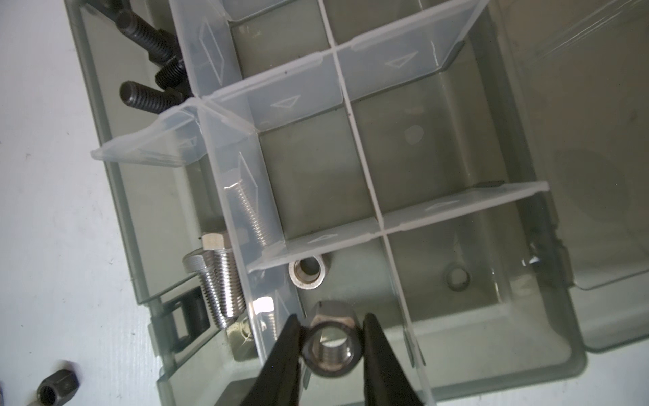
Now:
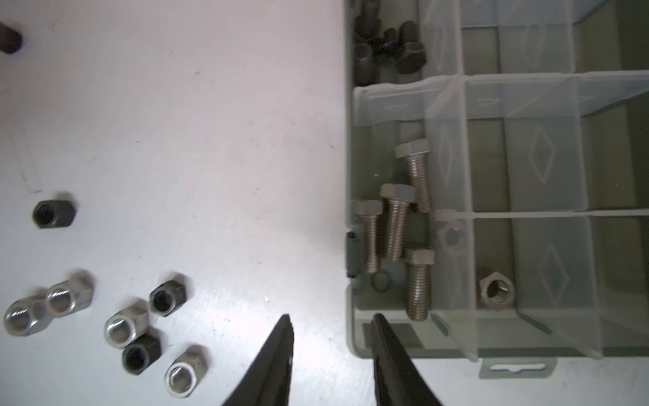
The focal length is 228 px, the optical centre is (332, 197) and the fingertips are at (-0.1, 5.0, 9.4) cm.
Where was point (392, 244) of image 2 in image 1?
[229, 297]
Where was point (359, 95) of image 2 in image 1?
[103, 156]
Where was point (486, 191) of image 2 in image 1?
[344, 198]
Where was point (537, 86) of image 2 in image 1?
[304, 75]
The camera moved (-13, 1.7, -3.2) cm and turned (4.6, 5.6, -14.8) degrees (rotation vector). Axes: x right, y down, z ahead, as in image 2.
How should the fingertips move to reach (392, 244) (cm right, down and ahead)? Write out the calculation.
Same point in image 1: (229, 297)
Lens distortion: small
With the camera's turn undone = (229, 297) rotated by (-4.6, -5.6, 14.8) degrees = (169, 290)
Shift in x = 169 - 392 = -223 px
Pixels from centre = 169 - 332 = -163 px
Depth = (focal length × move right - pixels from centre × move ahead) / shift = (228 × (-13) - (-163) × (-3.2)) / (-223) = (-2964 - 521.6) / (-223) = -3485.6 / (-223) = 15.6 cm
Right of the camera ≈ 4.1 cm
Down from the camera ≈ 3.0 cm
Offset = (right, down, depth) - fingertips = (4.1, 3.0, 15.6) - (-0.1, 5.0, 9.4) = (4.2, -2.0, 6.2) cm
Between the fingers? no
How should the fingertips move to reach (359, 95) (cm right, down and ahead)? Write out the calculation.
Same point in image 1: (103, 156)
Lens distortion: small
With the camera's turn undone = (103, 156) rotated by (-4.6, -5.6, 14.8) degrees = (78, 106)
Shift in x = 78 - 359 = -281 px
Pixels from centre = 78 - 332 = -254 px
Depth = (focal length × move right - pixels from centre × move ahead) / shift = (228 × (-13) - (-254) × (-3.2)) / (-281) = (-2964 - 812.8) / (-281) = -3776.8 / (-281) = 13.4 cm
Right of the camera ≈ 1.6 cm
Down from the camera ≈ -5.6 cm
Offset = (right, down, depth) - fingertips = (1.6, -5.6, 13.4) - (-0.1, 5.0, 9.4) = (1.7, -10.6, 4.0) cm
Between the fingers? no
